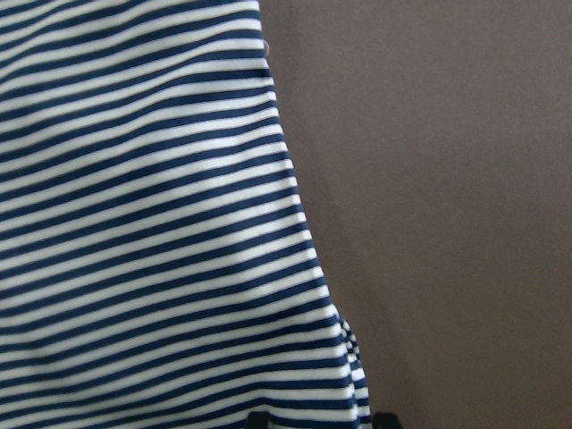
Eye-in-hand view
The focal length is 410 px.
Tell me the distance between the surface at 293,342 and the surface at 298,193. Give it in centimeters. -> 5.2 cm
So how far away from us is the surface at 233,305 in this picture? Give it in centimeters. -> 13.2 cm
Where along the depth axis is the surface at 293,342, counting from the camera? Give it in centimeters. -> 13.4 cm
